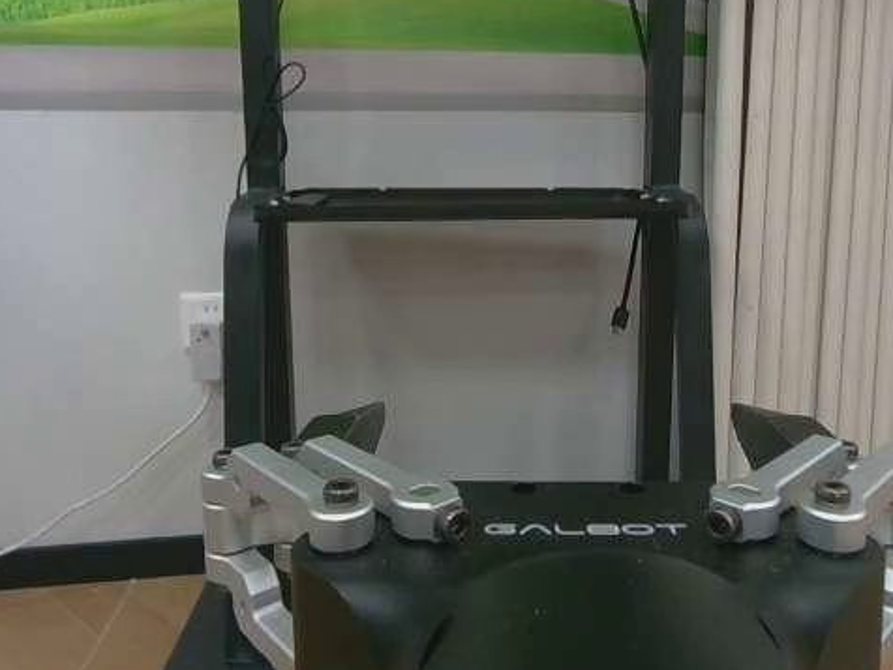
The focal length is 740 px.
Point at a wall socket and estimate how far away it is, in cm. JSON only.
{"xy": [205, 325], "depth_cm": 101.9}
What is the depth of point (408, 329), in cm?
108.5
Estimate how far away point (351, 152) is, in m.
1.034
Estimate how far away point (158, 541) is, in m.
1.070
